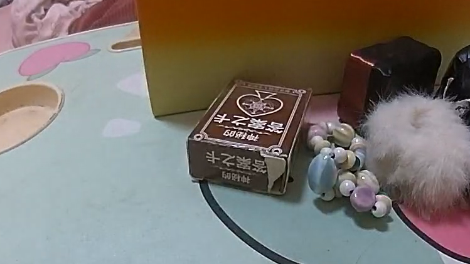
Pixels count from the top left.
If the white fluffy pompom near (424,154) slid steadily rightward across the picture while the round cutout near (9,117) stayed put, would their side-to-side gap shrink at first?
=> No.
Looking at this photo directly, which side of the picture is the white fluffy pompom on, right or left?
=> Right.
Would cropping away the left half of this picture keep the round cutout in view?
=> No.
